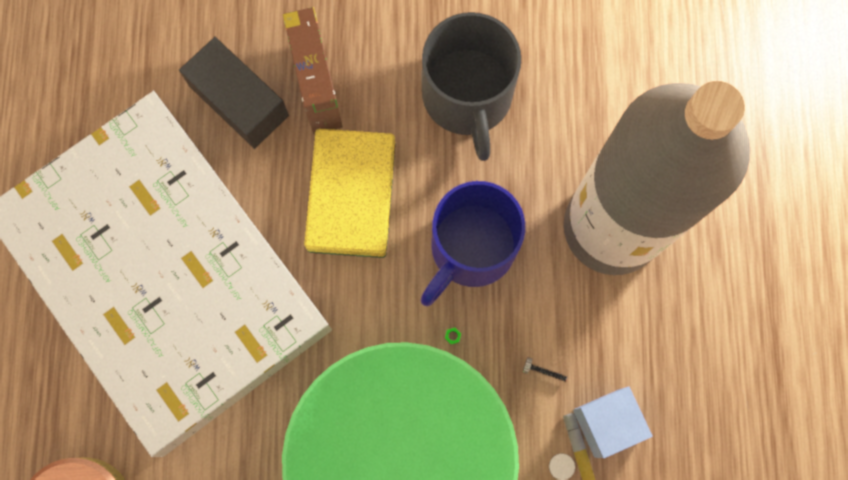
From this photo, how wide is the block seen at (612, 423) (meters)? Digits only.
0.048

Could you work out the distance between the block seen at (612, 423) and the bolt seen at (542, 370) (meters)? Digits only.
0.076

Tell me how far into the scene the block seen at (612, 423) sits, measured from the camera. (Unit: meters) Digits only.
0.785

